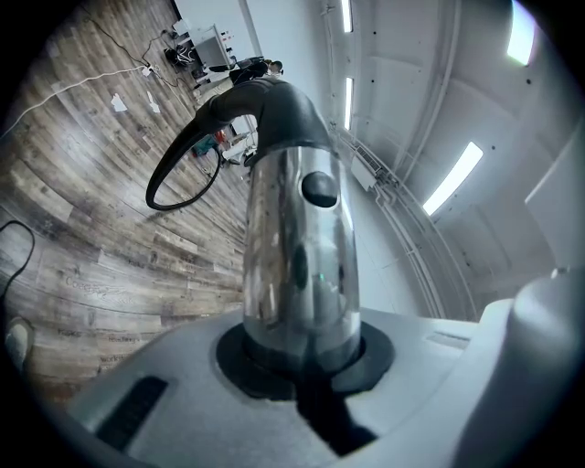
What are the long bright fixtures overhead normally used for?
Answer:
They are normally used to light up the room.
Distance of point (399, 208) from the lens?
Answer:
It's 8.6 feet away.
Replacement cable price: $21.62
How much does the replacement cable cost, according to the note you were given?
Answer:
The replacement cable costs $21.62.
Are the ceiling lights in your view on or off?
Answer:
The ceiling lights are on.
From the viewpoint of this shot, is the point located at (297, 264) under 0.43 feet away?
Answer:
yep
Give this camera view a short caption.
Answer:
Fisheye view past a shiny metal cylinder
